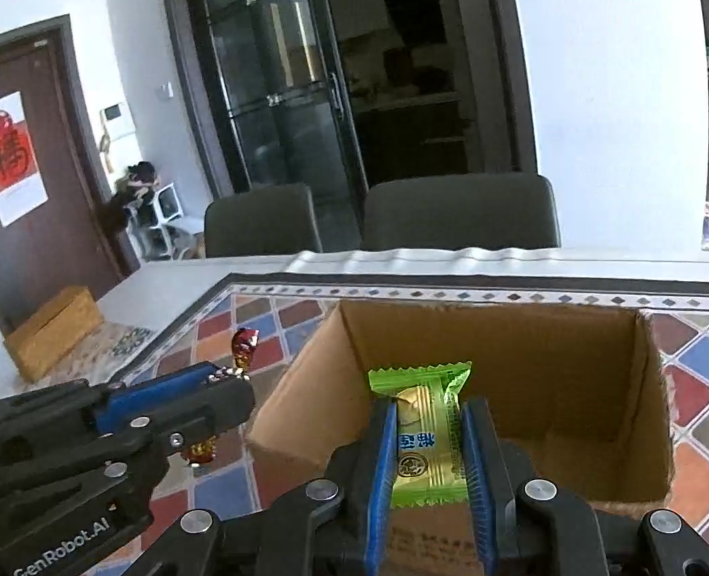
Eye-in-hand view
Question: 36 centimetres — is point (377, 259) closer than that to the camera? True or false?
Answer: False.

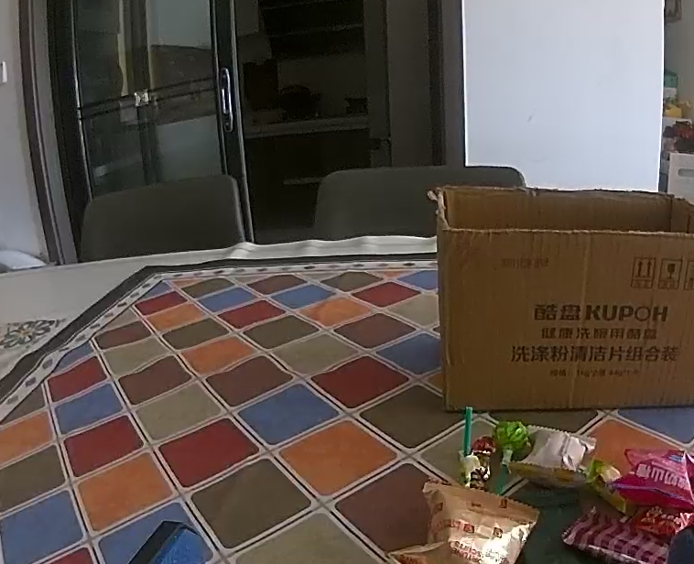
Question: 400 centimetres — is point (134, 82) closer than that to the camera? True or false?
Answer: True.

